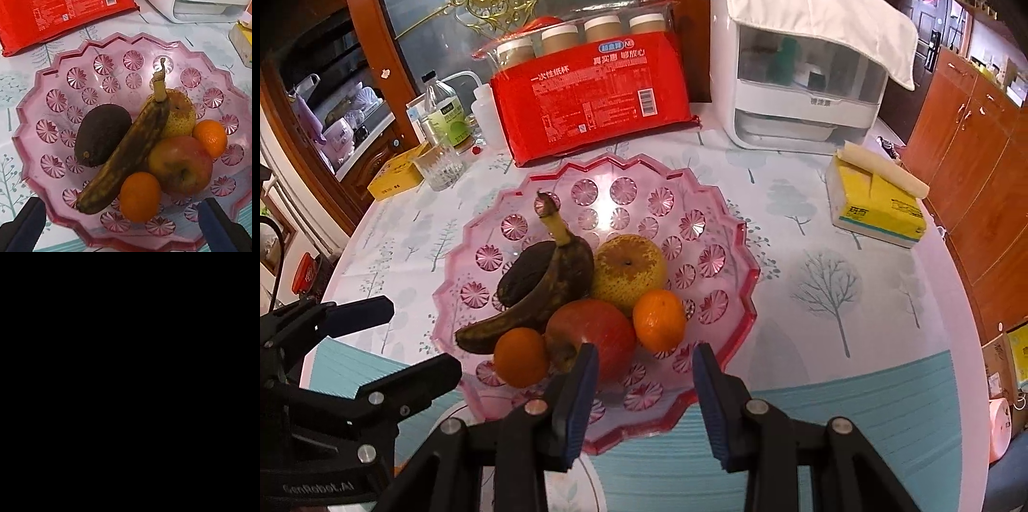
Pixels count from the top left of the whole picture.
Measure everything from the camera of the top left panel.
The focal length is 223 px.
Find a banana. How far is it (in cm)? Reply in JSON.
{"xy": [128, 153], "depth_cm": 21.8}
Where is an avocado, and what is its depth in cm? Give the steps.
Location: (100, 133)
Endpoints: (78, 163), (118, 105)
Size in pixels = √((118 - 78)² + (163 - 105)²) = 70 px
Real size ≈ 7.8 cm
Distance from the camera = focal length · real size / size in pixels = 223 · 7.8 / 70 = 24.8 cm
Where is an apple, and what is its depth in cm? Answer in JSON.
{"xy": [180, 166], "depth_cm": 20.2}
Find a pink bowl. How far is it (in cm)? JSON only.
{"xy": [48, 171], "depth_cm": 21.0}
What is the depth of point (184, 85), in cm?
30.1
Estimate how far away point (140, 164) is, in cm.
22.2
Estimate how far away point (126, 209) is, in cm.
19.3
